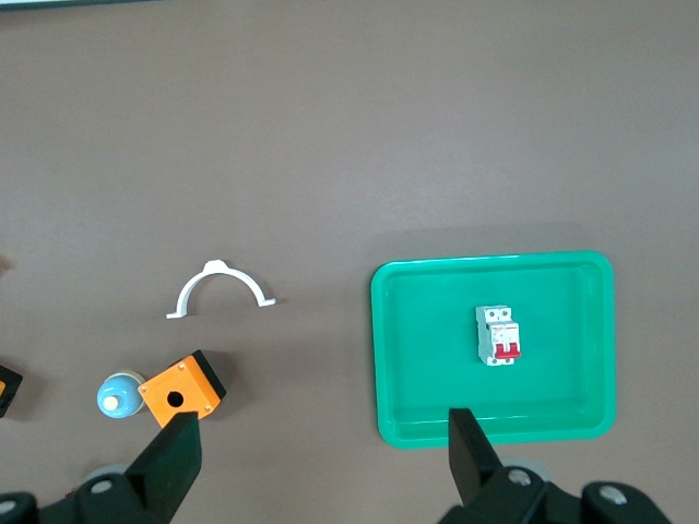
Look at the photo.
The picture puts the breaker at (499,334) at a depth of 538 mm.
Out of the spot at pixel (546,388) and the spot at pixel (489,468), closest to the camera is the spot at pixel (489,468).
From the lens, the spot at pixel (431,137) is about 587 mm away.
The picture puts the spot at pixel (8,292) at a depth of 601 mm.
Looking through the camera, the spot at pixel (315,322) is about 604 mm away.
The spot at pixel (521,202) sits 593 mm from the camera.
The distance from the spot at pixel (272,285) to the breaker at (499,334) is 313 mm.
